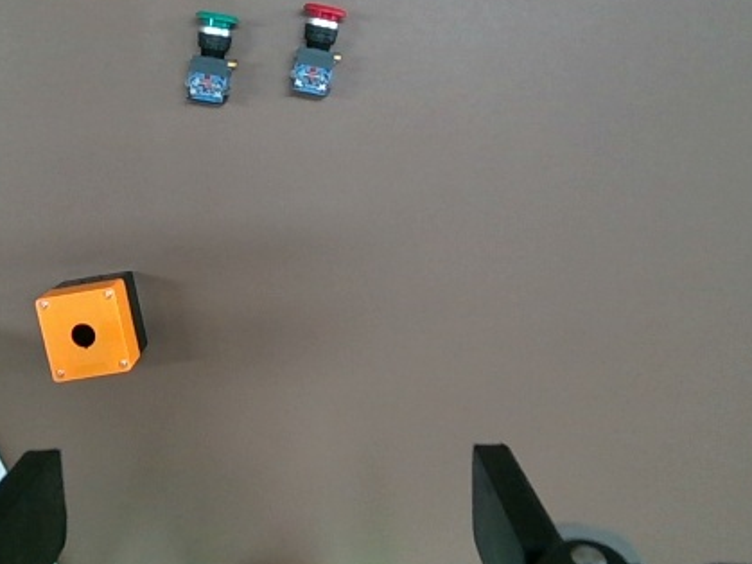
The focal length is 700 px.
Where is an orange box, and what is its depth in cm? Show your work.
Position in the image: (88, 315)
Opposite edges: (43, 337), (140, 318)
Size in pixels = sqrt((140 - 43)^2 + (337 - 318)^2) = 99 px
Physical size ≈ 8.5 cm
Depth = focal length * physical size / size in pixels = 700 * 8.5 / 99 = 60.1 cm
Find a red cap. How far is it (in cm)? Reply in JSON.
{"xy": [316, 9], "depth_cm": 60.6}
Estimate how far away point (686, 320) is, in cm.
66.8
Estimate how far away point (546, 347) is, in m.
0.674
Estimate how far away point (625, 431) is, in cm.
68.7
